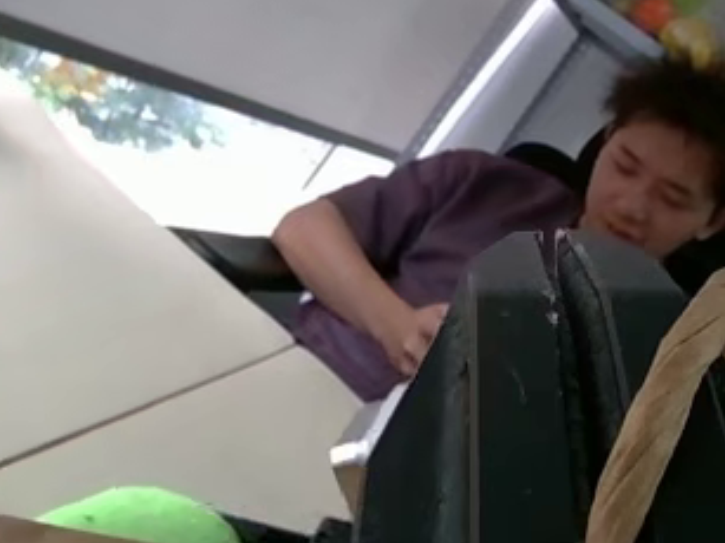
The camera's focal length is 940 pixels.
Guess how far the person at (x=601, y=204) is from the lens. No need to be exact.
109 centimetres

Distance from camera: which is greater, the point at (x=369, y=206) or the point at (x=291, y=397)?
The point at (x=369, y=206)

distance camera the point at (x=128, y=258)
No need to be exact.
62 centimetres

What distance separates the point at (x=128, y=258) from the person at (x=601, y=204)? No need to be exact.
64 centimetres

